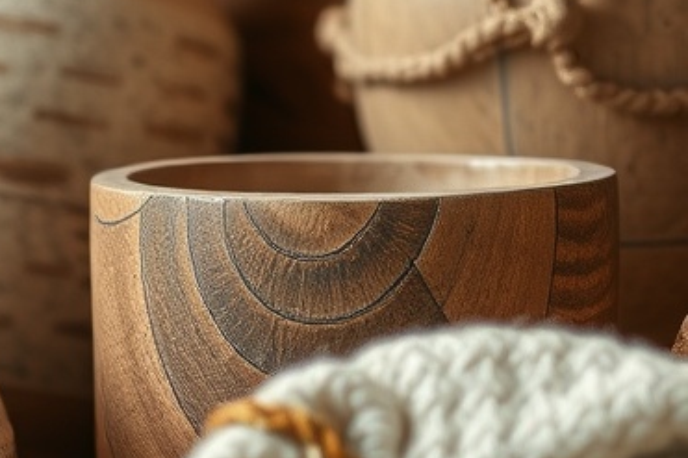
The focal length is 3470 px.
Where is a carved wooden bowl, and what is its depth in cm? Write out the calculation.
Pixel: (316, 273)
Edges: (95, 329), (616, 197)
Apparent span = √((616 − 95)² + (329 − 197)²) = 537 px
True span ≈ 15.6 cm
Depth = focal length × true span ÷ apparent span = 3470 × 15.6 ÷ 537 = 100.8 cm
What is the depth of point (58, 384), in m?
1.228
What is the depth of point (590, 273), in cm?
102.7
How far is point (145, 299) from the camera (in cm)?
101.9
